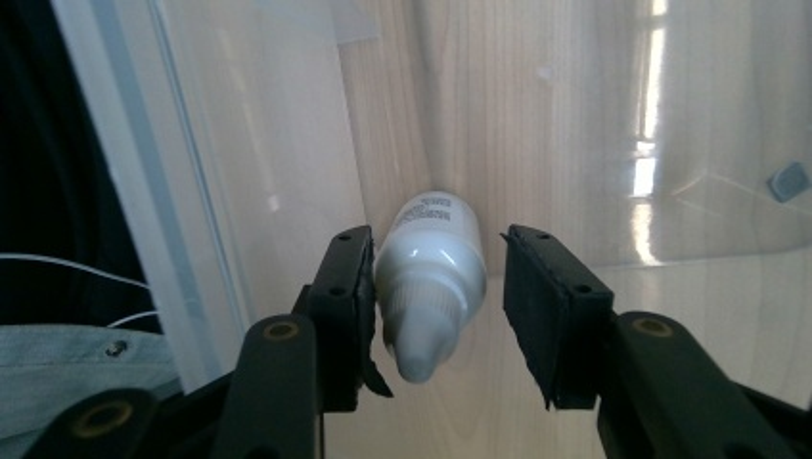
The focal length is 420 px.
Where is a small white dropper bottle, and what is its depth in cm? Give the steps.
Pixel: (431, 278)
Opposite edges: (378, 287), (485, 287)
Size in pixels = 485 - 378 = 107 px
True size: about 2.3 cm
Depth = focal length * true size / size in pixels = 420 * 2.3 / 107 = 9.0 cm
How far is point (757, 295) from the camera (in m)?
0.155
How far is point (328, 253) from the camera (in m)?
0.088
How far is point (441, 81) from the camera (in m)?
0.144
